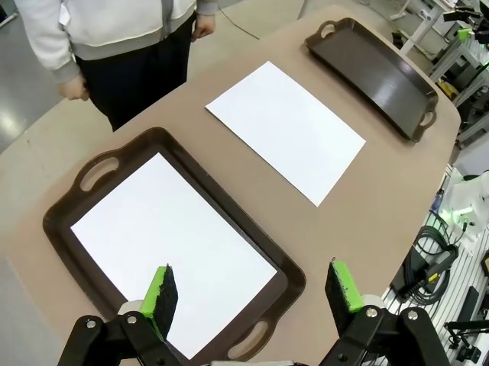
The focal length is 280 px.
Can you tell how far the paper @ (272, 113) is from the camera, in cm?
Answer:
56.2 cm, roughly.
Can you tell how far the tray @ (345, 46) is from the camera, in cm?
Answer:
69.0 cm, roughly.
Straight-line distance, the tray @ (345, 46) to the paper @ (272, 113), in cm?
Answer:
Roughly 37.0 cm.
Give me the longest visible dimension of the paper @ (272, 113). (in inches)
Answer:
It's about 11.6 in long.
